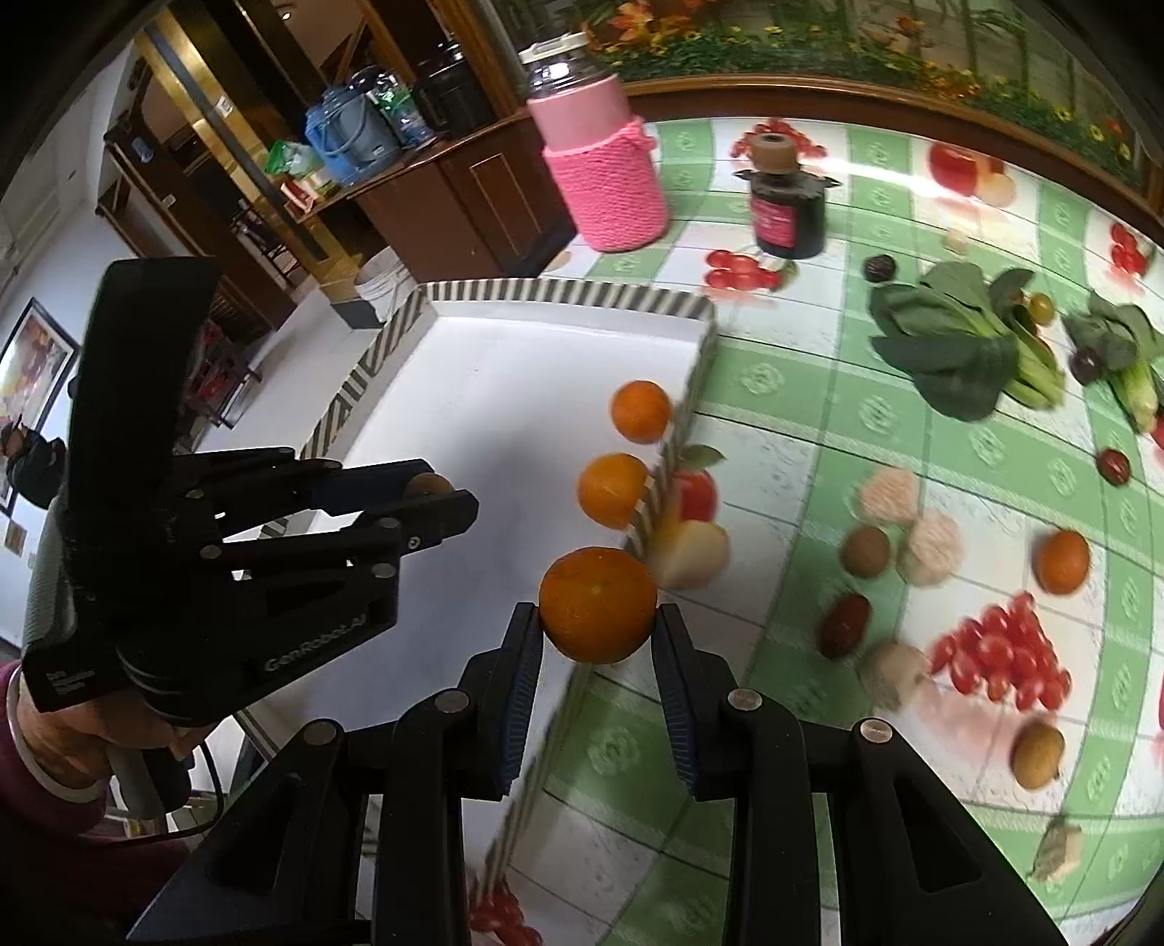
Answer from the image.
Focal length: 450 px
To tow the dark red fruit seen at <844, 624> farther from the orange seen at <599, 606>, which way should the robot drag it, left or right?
right
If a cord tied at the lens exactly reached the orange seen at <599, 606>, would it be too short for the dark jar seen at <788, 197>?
yes
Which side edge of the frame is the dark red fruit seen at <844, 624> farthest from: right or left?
left
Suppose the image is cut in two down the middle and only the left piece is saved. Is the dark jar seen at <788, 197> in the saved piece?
no
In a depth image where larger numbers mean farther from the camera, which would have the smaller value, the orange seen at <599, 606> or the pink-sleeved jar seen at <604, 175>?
the orange
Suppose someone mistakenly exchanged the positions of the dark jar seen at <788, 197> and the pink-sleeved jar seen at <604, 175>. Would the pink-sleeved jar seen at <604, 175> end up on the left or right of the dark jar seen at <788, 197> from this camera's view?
right
